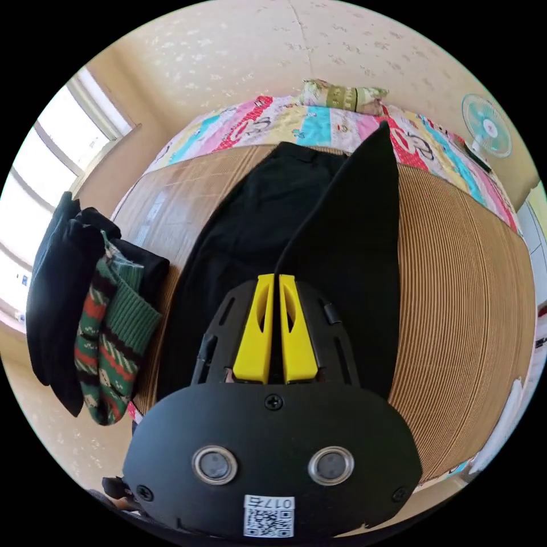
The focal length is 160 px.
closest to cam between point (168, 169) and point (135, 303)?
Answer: Point (135, 303).
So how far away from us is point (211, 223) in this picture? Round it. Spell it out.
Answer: Thirty-two centimetres.
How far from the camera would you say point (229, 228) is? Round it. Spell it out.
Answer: Thirty-one centimetres.
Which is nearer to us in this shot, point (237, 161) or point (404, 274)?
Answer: Point (404, 274).
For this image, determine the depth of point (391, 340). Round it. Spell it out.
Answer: Twenty centimetres.
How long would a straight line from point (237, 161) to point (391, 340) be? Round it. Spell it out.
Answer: Fifty-nine centimetres.
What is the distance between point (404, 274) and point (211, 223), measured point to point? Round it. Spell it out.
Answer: Forty centimetres.
